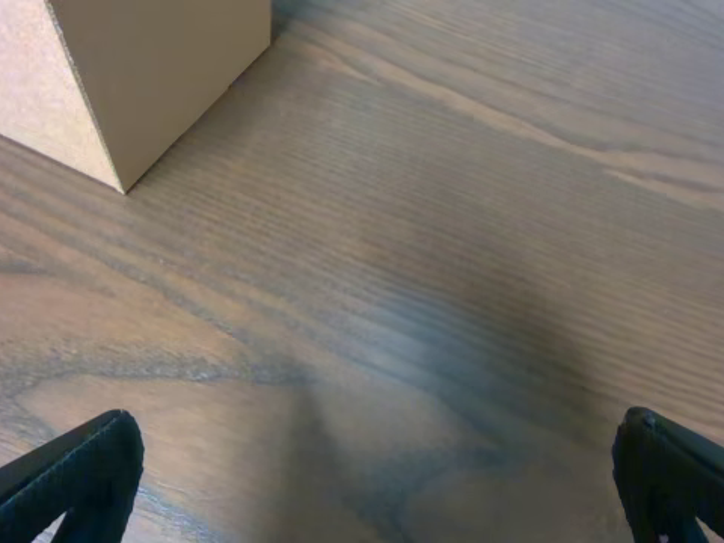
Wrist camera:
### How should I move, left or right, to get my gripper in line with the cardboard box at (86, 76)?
Looks like left.

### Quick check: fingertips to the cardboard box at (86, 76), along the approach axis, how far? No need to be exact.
I'd say 11 centimetres.

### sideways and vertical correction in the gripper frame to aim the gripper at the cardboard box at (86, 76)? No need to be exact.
Move 10 centimetres to the left and 6 centimetres up.

